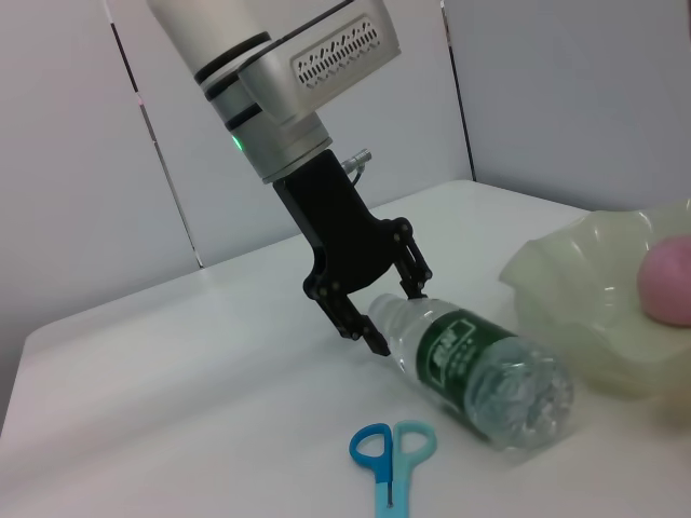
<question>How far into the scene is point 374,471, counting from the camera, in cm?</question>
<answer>38.3</answer>
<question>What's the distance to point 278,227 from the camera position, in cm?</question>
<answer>87.7</answer>
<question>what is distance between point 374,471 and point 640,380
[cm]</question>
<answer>16.6</answer>
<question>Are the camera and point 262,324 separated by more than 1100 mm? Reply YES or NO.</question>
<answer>NO</answer>
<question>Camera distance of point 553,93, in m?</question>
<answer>0.711</answer>
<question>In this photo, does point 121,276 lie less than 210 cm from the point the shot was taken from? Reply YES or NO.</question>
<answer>YES</answer>
